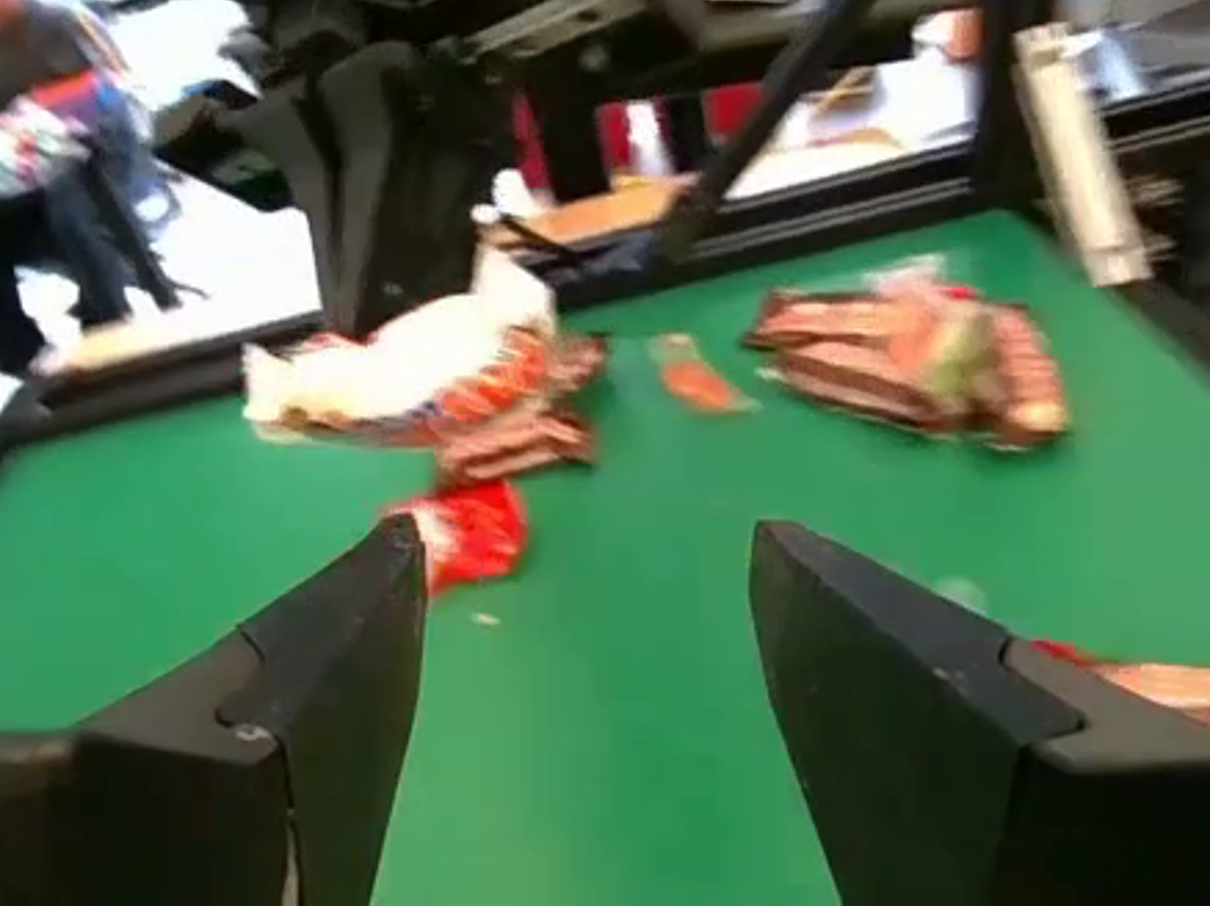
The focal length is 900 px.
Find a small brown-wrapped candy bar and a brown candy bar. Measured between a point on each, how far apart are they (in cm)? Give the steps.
Small brown-wrapped candy bar: at (523, 446), depth ≈ 47.0 cm
Brown candy bar: at (855, 316), depth ≈ 47.2 cm
Offset in the image plane ≈ 18.9 cm
Depth offset = 47.2 - 47.0 = 0.2 cm
Straight-line distance = √(offset in the image plane² + depth offset²) = √(18.9² + 0.2²) = 18.9 cm
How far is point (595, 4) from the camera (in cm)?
22.0
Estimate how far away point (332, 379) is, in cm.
22.9
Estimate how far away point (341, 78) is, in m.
0.246
